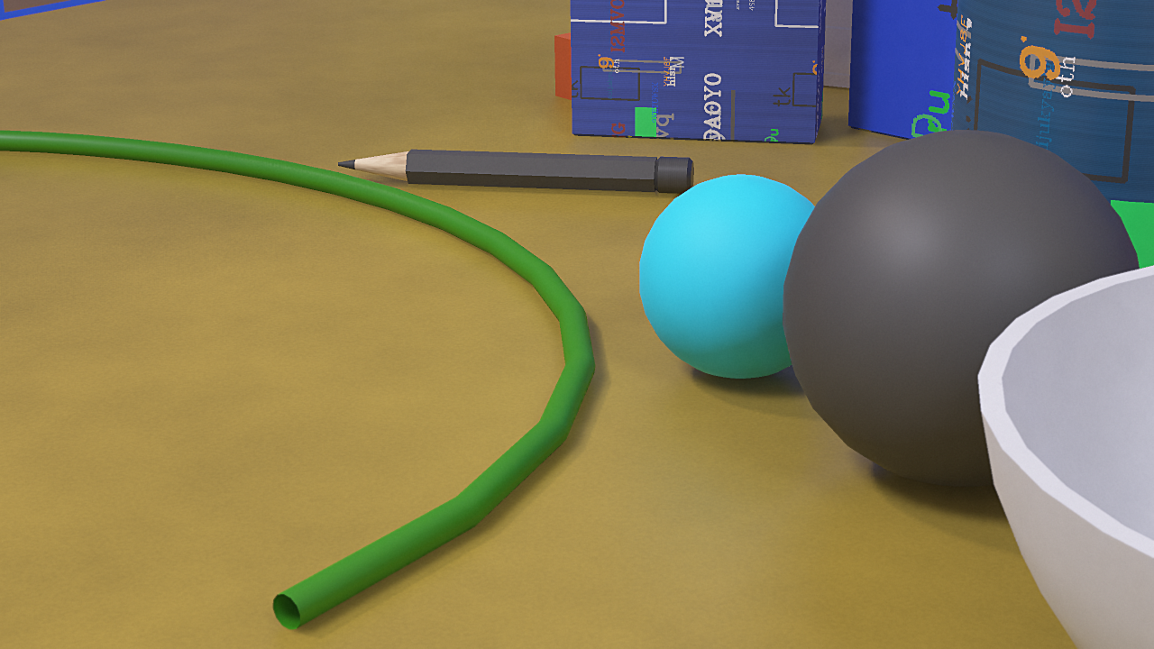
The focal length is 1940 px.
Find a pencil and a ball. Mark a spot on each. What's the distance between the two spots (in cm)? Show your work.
Pencil: at (533, 170), depth ≈ 50.3 cm
Ball: at (723, 274), depth ≈ 36.0 cm
Difference in the image plane ≈ 4.9 cm
Depth difference = 50.3 - 36.0 = 14.3 cm
Straight-line distance = √(difference in the image plane² + depth difference²) = √(4.9² + 14.3²) = 15.1 cm
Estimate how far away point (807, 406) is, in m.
0.369
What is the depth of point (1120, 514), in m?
0.279
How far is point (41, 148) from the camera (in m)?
0.546
